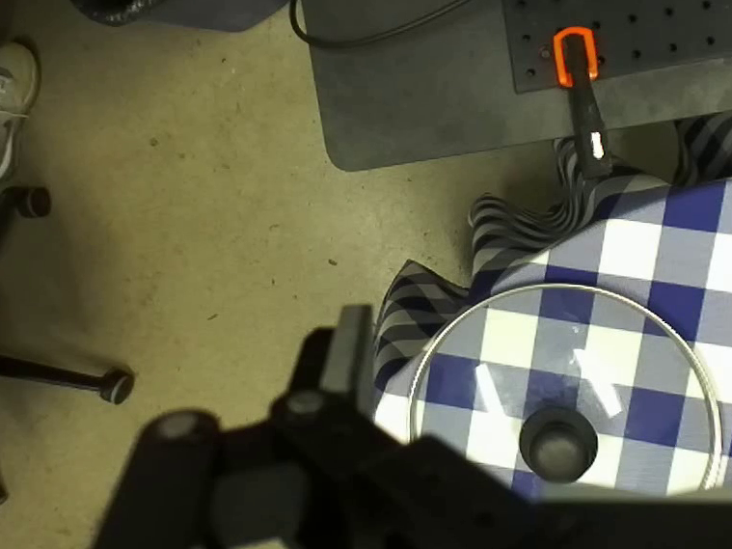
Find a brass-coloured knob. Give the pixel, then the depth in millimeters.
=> can't see any brass-coloured knob
Give me the range from the camera to the knob.
=> 527mm
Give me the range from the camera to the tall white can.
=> not found
